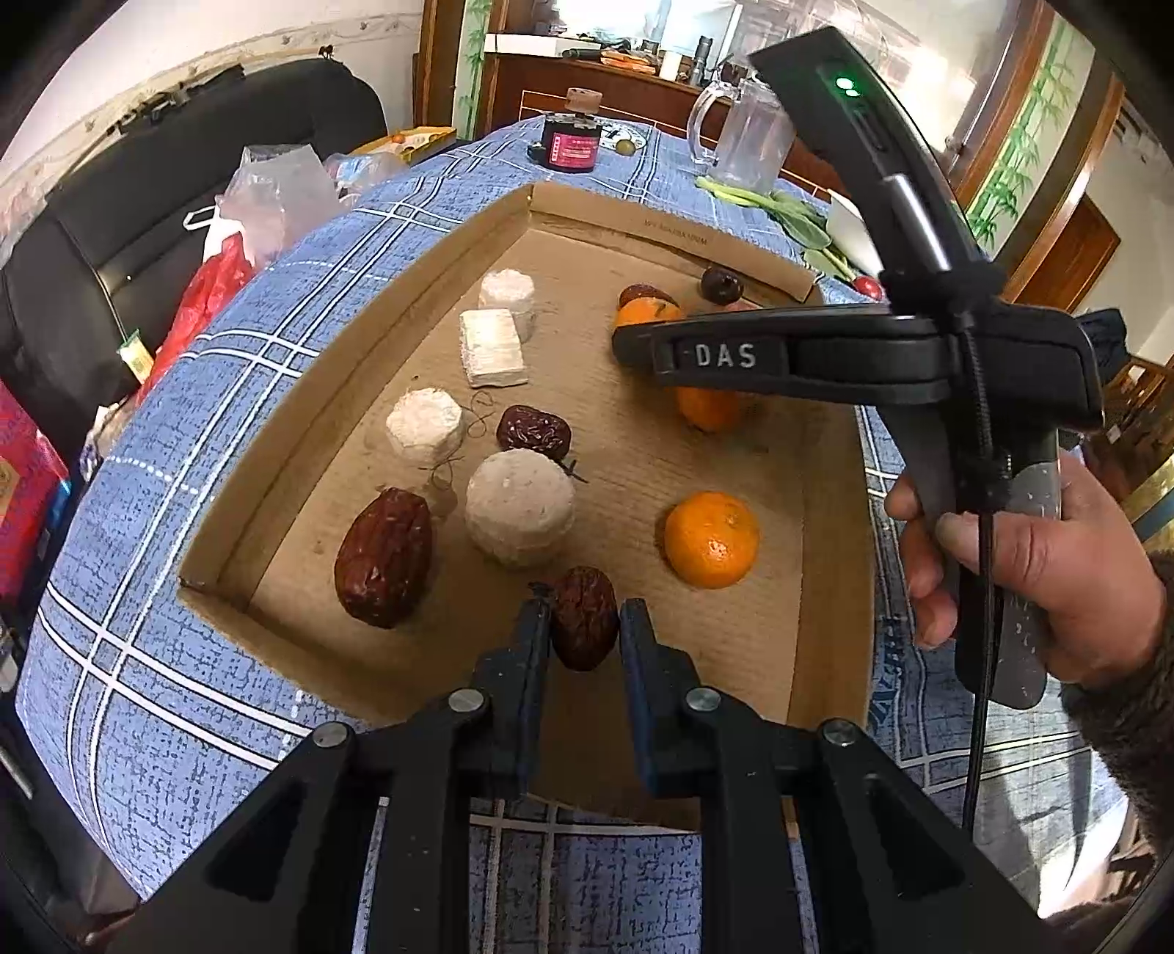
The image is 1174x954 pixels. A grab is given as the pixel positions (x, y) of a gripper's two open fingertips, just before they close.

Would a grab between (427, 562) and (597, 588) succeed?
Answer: No

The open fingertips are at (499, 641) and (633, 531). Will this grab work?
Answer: No

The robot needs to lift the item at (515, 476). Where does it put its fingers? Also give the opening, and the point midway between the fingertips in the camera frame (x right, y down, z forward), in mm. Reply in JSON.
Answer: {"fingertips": [[437, 517], [597, 536]], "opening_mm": 54, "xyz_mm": [-22, 11, 146]}

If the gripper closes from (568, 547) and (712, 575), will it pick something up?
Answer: No

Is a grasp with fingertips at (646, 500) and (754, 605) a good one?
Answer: Yes

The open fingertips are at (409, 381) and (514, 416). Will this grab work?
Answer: No

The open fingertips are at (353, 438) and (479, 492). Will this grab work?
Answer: No

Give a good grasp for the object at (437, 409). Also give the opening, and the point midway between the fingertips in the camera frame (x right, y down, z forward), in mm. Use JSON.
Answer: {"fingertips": [[365, 420], [497, 458]], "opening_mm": 56, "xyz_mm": [-59, -21, 162]}

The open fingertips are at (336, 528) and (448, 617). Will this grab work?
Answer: Yes

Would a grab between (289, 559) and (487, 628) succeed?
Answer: Yes

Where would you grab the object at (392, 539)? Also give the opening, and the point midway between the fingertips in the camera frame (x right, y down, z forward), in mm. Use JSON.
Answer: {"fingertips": [[361, 651], [420, 489]], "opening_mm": 59, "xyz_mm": [-62, 23, 133]}

